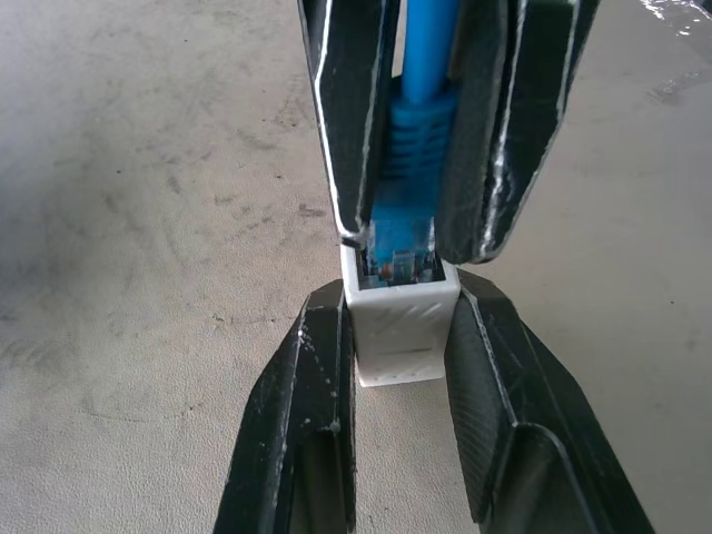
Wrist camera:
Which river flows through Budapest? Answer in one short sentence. The Danube flows through Budapest.
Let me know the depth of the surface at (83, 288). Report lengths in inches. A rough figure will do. 5
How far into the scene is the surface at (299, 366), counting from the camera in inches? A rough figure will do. 3
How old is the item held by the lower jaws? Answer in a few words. Can't tell from the photo.
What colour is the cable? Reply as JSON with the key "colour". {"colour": "blue"}
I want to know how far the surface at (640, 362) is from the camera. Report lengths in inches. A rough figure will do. 4
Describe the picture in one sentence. Two pairs of dark gripper jaws hold a blue cable's plug and a small white block together over a pale, scuffed surface.
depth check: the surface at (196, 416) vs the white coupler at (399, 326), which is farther surface at (196, 416)
